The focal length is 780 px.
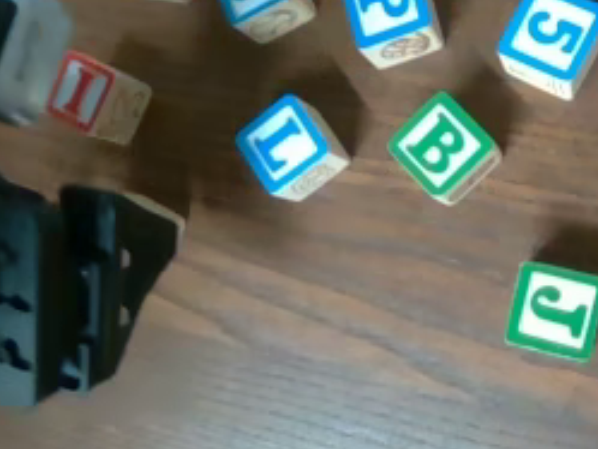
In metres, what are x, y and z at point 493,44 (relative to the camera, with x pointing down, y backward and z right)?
(-0.073, -0.314, 0.079)

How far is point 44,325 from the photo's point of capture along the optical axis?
239mm

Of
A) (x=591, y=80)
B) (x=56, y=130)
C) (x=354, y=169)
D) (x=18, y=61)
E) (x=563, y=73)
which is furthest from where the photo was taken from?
(x=56, y=130)

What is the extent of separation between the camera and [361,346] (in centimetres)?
32.4

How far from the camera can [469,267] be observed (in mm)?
311

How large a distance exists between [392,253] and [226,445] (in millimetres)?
112

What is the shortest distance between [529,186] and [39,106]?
18.3cm

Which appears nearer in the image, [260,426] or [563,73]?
[563,73]

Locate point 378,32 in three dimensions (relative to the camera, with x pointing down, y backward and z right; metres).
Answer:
(-0.073, -0.299, 0.031)

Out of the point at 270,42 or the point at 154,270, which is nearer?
the point at 154,270

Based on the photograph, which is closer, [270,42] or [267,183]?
[267,183]

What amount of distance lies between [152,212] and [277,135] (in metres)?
0.058

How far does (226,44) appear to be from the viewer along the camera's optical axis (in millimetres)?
356

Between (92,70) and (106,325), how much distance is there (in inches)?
5.34

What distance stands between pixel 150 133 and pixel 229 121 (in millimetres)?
41

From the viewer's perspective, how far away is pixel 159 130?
0.365 meters

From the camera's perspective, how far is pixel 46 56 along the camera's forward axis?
256 millimetres

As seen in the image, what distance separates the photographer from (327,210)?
33.4 centimetres

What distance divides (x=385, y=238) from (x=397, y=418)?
74 mm

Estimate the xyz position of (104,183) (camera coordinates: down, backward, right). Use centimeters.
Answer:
(-1.9, -37.4, -9.1)

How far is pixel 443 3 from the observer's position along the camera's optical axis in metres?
0.323

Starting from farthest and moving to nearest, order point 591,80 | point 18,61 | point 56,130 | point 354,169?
point 56,130
point 354,169
point 591,80
point 18,61

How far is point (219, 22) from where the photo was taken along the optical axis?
359 millimetres
